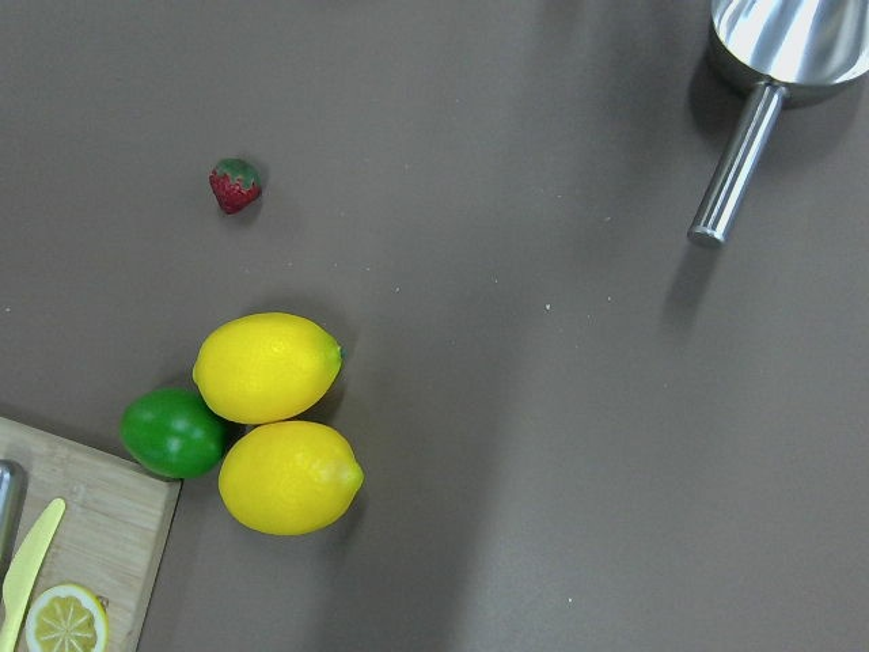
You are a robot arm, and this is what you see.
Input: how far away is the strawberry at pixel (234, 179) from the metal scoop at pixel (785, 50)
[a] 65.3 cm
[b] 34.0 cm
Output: b
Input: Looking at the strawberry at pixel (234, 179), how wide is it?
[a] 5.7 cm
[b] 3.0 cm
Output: b
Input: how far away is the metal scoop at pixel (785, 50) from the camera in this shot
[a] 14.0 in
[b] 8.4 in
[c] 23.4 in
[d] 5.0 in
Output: a
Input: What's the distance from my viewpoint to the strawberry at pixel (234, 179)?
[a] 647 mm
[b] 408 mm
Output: b
